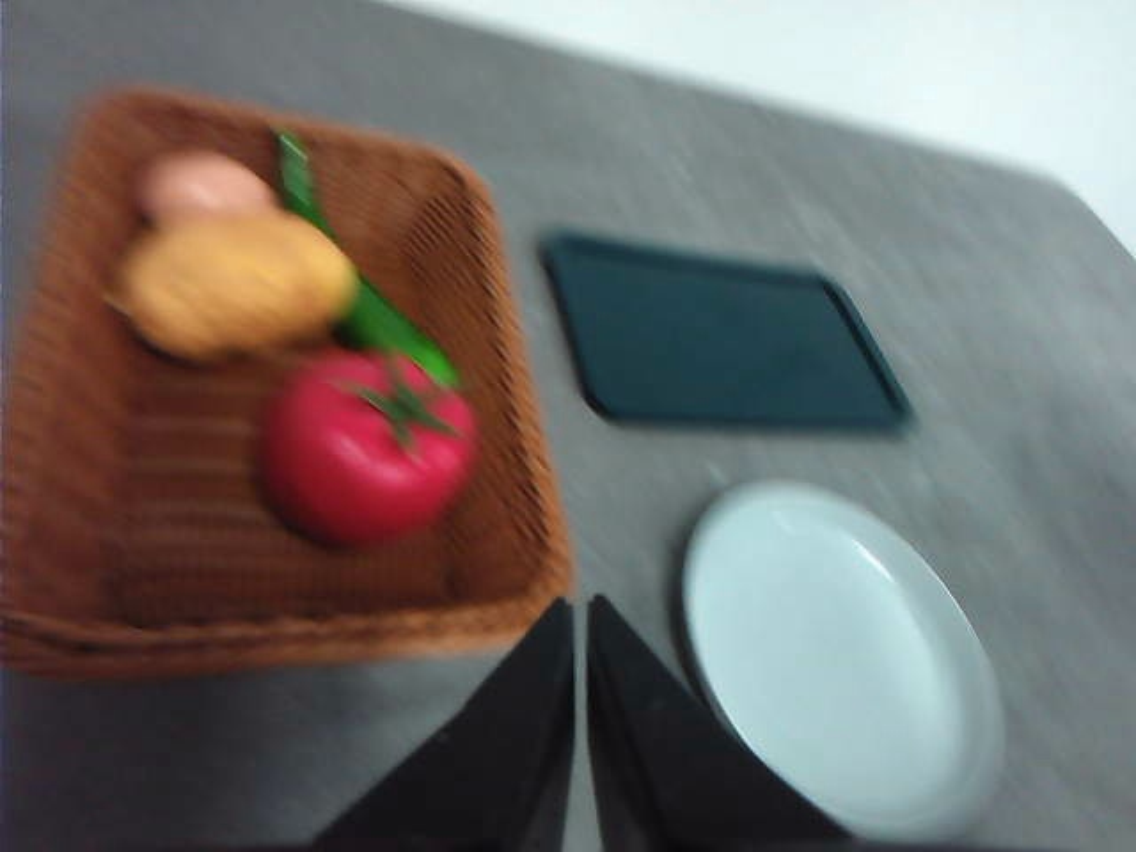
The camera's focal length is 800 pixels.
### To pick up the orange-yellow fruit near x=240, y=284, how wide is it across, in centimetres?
6.2 centimetres

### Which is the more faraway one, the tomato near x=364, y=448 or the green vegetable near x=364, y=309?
The green vegetable

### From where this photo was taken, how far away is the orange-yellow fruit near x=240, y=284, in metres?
0.338 metres

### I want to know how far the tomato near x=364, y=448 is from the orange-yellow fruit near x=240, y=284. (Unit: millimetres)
100 millimetres

